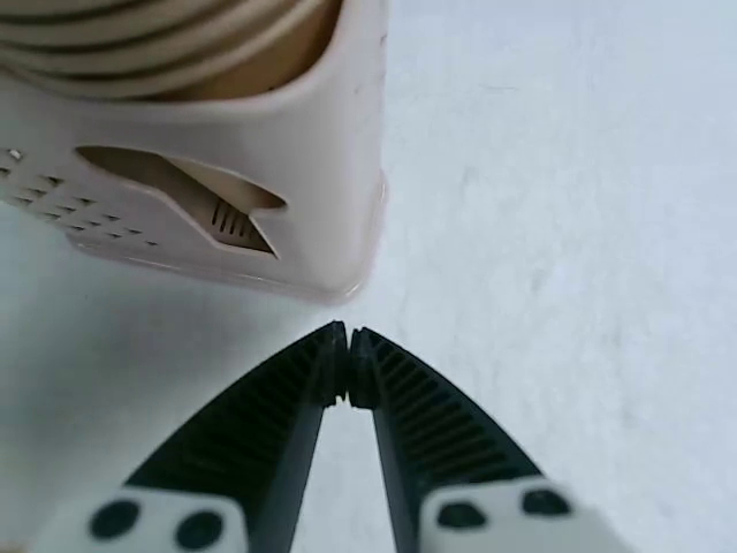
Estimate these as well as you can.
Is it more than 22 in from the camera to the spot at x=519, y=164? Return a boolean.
False
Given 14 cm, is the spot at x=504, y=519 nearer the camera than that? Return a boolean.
True
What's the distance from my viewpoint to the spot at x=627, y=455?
The spot at x=627, y=455 sits about 21.5 cm away.
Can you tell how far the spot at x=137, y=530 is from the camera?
I'd estimate 7.1 cm.
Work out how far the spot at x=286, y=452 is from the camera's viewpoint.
Estimated at 9.2 cm.
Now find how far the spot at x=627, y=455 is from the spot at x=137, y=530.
Close to 20.1 cm.
